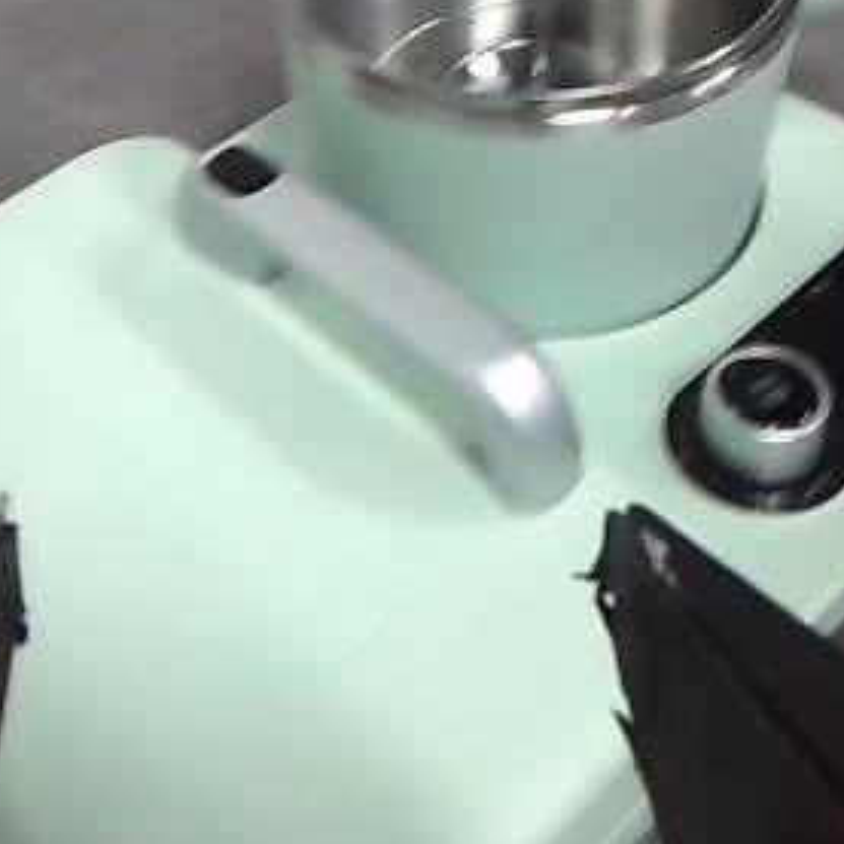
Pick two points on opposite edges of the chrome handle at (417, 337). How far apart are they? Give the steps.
Real size ≈ 13.6 cm
Endpoints: (199, 159), (581, 472)
Apparent size = √((581 - 199)² + (472 - 159)²) = 494 px
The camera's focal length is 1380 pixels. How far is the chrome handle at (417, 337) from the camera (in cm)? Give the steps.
Distance = focal length · real size / apparent size = 1380 · 13.6 / 494 = 38.0 cm
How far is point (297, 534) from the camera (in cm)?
34.2
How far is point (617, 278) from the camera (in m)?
0.413
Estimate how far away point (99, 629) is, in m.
0.328
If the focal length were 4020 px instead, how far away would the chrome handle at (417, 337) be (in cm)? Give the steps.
Distance = focal length · real size / apparent size = 4020 · 13.6 / 494 = 110.7 cm
